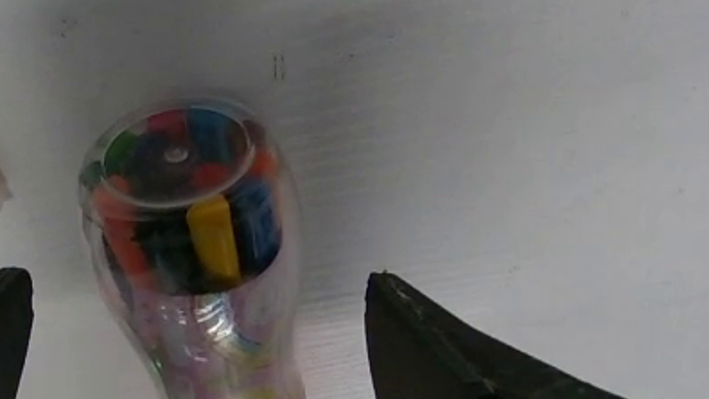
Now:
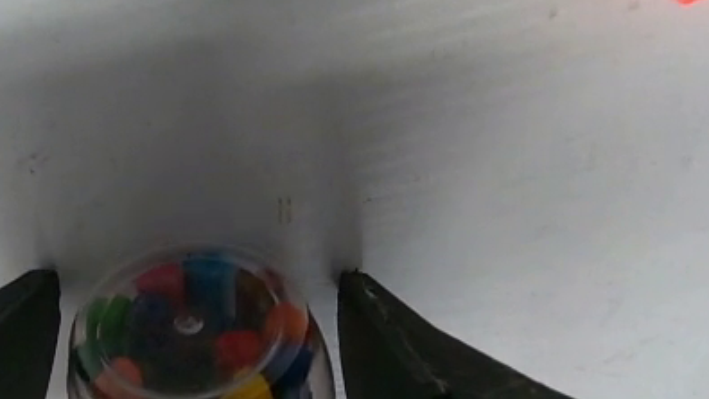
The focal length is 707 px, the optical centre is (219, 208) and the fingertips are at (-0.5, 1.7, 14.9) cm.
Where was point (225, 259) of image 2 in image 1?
[220, 111]
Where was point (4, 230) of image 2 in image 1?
[40, 92]
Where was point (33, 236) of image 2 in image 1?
[63, 97]
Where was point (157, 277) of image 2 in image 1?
[162, 121]
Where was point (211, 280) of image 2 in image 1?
[207, 127]
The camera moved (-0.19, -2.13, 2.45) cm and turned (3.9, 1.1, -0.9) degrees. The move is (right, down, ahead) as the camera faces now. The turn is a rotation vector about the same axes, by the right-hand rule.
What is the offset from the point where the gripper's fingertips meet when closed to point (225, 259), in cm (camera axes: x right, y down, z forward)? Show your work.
Same point in image 1: (220, 111)
Lens distortion: small
Corrected for the turn = (220, 111) rotated by (-3.9, -1.1, 0.9) degrees = (208, 160)
Shift in y = 160 - 259 = -99 px
Pixels from centre = 160 - 208 = -48 px
Depth = (focal length * move down - pixels from centre * move ahead) / shift = (707 * (-2.13) - (-48) * 2.45) / (-99) = (-1505.91 - (-117.6)) / (-99) = -1388.31 / (-99) = 14.0 cm
Right of the camera = (x - centre x) * depth / focal length = (225 - 219) * 14.0 / 707 = 0.1 cm
Down from the camera = (y - centre y) * depth / focal length = (259 - 208) * 14.0 / 707 = 1.0 cm
Offset = (right, down, depth) - fingertips = (0.1, 1.0, 14.0) - (-0.5, 1.7, 14.9) = (0.6, -0.7, -0.9) cm
Between the fingers? maybe
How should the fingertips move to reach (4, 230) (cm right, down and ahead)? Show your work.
Same point in image 1: (40, 92)
Lens distortion: small
Corrected for the turn = (40, 92) rotated by (-3.9, -1.1, 0.9) degrees = (29, 138)
Shift in y = 138 - 230 = -92 px
Pixels from centre = 138 - 208 = -70 px
Depth = (focal length * move down - pixels from centre * move ahead) / shift = (707 * (-2.13) - (-70) * 2.45) / (-92) = (-1505.91 - (-171.5)) / (-92) = -1334.41 / (-92) = 14.5 cm
Right of the camera = (x - centre x) * depth / focal length = (4 - 219) * 14.5 / 707 = -4.4 cm
Down from the camera = (y - centre y) * depth / focal length = (230 - 208) * 14.5 / 707 = 0.5 cm
Offset = (right, down, depth) - fingertips = (-4.4, 0.5, 14.5) - (-0.5, 1.7, 14.9) = (-3.9, -1.2, -0.4) cm
Between the fingers? maybe
